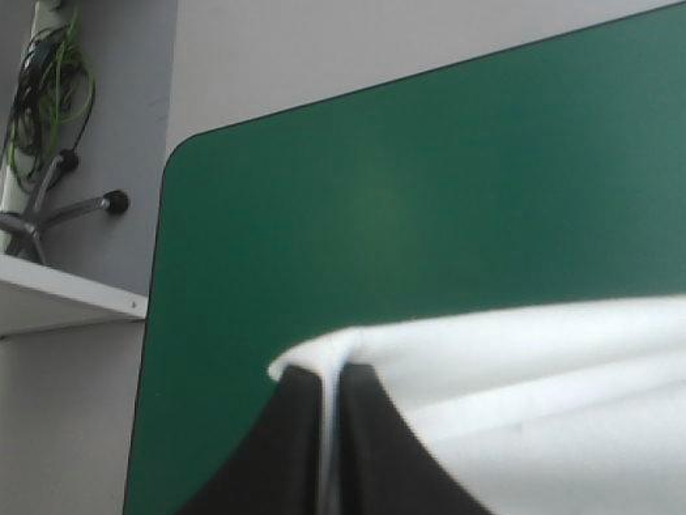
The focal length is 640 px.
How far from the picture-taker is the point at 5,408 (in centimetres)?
164.5

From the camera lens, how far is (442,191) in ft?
1.247

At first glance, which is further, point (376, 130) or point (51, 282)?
point (51, 282)

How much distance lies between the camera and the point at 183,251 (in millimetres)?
453

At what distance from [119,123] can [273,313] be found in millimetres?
1554

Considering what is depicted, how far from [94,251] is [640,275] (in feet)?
5.123

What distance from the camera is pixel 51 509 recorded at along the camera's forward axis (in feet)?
4.869

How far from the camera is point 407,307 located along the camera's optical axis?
366mm

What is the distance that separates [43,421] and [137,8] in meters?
1.198

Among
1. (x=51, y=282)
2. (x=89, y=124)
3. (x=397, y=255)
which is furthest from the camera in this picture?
(x=89, y=124)

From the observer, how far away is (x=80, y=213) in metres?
1.698

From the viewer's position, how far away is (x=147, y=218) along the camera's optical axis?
162.1 cm

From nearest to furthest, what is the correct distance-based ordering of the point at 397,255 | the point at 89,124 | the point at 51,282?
the point at 397,255
the point at 51,282
the point at 89,124

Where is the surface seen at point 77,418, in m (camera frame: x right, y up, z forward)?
(-0.625, -0.380, 1.530)

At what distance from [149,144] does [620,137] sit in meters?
1.528

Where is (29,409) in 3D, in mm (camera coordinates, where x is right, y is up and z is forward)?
(-777, -377, 1609)

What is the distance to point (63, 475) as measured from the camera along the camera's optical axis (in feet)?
4.916

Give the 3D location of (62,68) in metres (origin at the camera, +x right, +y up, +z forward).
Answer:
(-0.850, 0.573, 1.936)

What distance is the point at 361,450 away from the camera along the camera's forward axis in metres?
0.087

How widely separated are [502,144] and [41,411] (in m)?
1.537

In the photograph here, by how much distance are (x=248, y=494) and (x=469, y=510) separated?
0.082 feet

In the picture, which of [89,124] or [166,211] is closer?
[166,211]

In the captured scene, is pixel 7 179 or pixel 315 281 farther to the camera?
pixel 7 179
